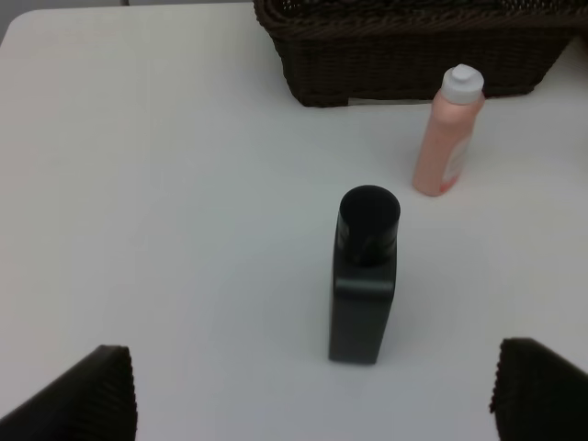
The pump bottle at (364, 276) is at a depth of 29.4 cm.
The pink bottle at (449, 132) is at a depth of 40.2 cm.
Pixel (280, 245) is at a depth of 43.9 cm.
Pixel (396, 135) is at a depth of 51.6 cm.
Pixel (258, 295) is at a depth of 41.1 cm.
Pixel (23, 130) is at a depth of 51.3 cm.
